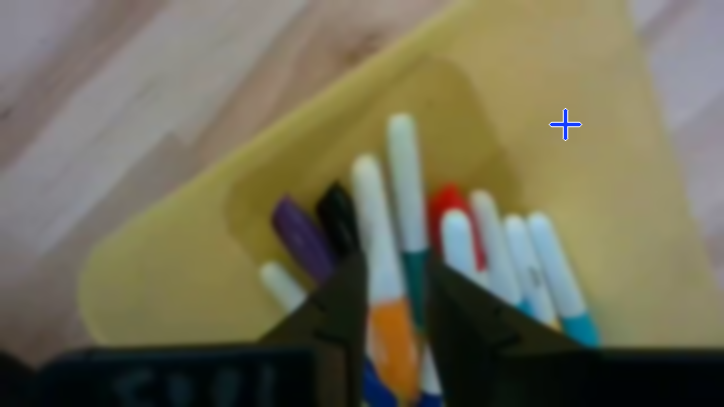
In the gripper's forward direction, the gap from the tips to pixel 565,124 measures 5.2 cm.
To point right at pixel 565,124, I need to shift 7.0 cm to the right and 3.7 cm up.
